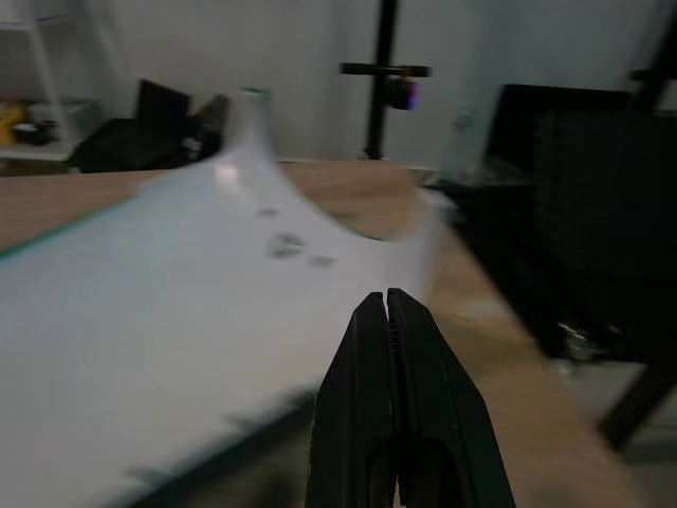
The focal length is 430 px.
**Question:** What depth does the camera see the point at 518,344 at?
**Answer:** 0.235 m

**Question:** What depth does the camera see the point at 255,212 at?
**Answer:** 0.276 m

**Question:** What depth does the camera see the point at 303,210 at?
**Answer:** 0.269 m

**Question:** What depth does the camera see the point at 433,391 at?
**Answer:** 0.072 m

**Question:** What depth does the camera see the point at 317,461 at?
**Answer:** 0.063 m

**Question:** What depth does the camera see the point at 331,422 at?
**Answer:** 0.068 m

